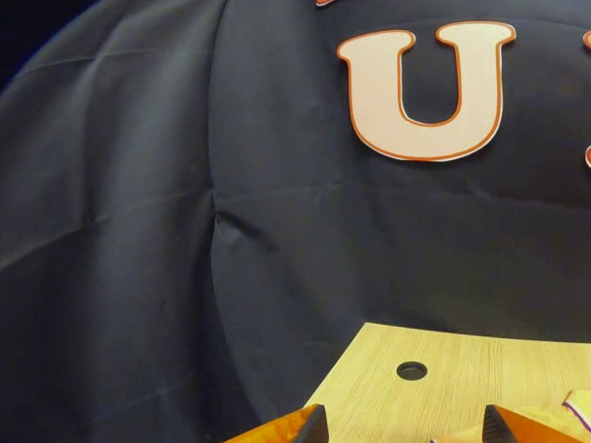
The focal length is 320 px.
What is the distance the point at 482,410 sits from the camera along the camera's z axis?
311 mm

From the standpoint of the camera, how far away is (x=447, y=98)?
1.488ft

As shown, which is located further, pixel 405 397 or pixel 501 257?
pixel 501 257

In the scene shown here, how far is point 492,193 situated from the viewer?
440mm

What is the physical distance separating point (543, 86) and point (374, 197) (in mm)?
395

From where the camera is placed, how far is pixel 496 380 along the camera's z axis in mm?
365

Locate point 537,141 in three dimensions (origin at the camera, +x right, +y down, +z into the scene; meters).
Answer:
(0.357, -0.170, 0.369)

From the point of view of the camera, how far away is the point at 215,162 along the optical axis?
0.66 metres

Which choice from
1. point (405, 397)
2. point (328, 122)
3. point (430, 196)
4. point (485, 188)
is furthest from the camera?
point (328, 122)

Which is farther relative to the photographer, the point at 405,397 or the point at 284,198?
the point at 284,198

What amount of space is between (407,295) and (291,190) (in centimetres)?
34.5

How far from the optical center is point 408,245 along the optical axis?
1.865 ft

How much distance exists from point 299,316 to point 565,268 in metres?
0.56

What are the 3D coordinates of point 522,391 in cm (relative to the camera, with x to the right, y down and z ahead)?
(34.2, 30.3, 31.9)

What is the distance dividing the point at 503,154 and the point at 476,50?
0.732 feet

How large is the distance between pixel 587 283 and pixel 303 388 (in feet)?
2.32

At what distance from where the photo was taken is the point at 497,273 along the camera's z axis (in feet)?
1.51

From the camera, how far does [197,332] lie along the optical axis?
0.63 m

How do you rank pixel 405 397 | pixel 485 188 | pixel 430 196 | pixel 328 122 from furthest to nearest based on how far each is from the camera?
pixel 328 122, pixel 430 196, pixel 485 188, pixel 405 397

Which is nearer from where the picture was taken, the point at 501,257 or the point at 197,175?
the point at 501,257

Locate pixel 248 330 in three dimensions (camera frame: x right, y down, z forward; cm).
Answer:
(-12.2, 27.4, 68.3)

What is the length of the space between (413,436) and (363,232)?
44.3 cm

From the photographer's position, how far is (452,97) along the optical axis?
0.45 m
